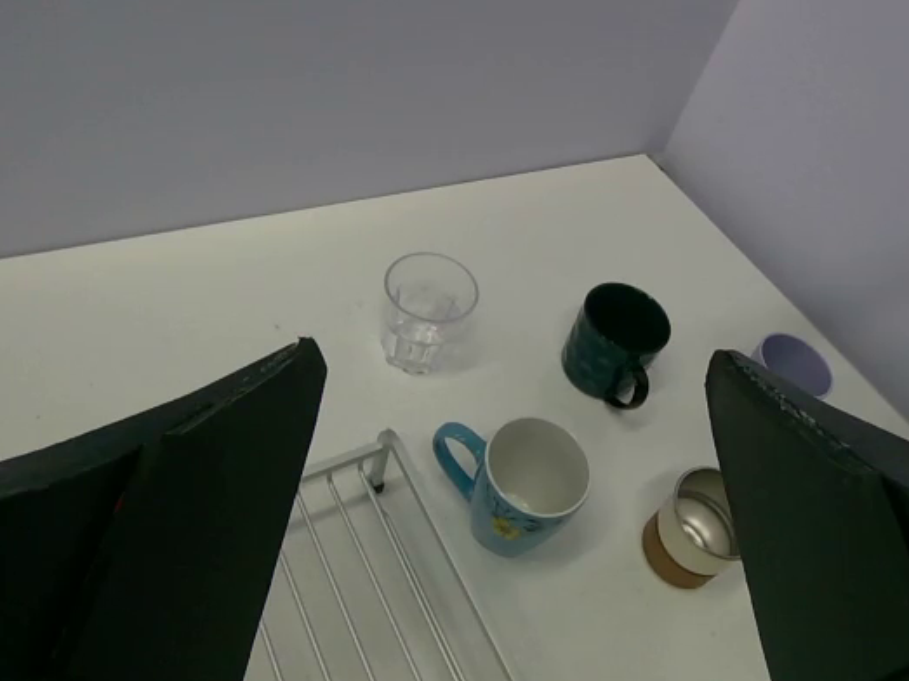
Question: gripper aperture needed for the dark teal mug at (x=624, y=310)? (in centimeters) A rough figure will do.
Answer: Just about 8cm.

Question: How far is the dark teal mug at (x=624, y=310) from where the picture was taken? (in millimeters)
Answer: The camera is 695mm from the dark teal mug at (x=624, y=310).

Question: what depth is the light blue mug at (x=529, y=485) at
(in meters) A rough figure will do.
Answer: That's 0.54m.

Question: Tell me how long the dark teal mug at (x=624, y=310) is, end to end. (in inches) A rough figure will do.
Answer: I'd put the dark teal mug at (x=624, y=310) at 5in.

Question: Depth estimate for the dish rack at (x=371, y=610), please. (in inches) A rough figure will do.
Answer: Somewhere near 19in.

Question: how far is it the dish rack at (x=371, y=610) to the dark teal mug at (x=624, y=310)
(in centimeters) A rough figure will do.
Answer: roughly 36cm

